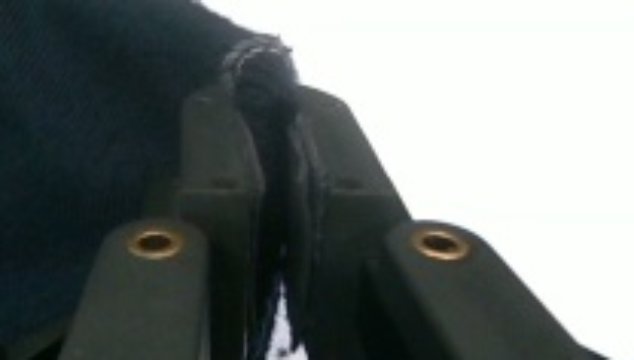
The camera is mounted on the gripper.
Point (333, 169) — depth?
The camera is 85 mm from point (333, 169).

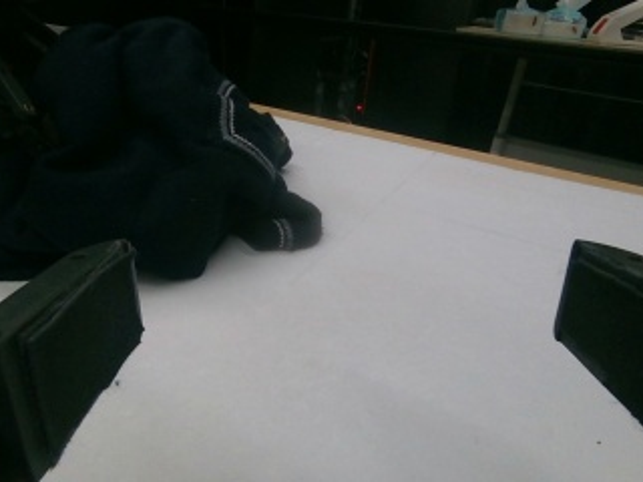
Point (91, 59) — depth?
The camera is 217 mm from point (91, 59).

